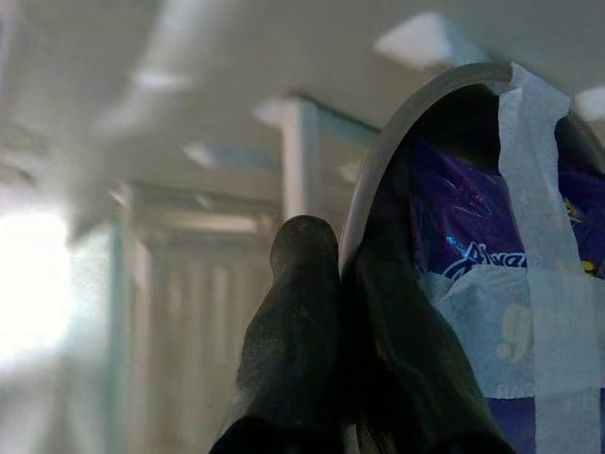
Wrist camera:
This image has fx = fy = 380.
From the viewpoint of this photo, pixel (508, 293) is 10.4cm away.
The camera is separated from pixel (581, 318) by 11.6cm.
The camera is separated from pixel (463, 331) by 9.9cm.
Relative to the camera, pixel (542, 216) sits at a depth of 11.7cm.
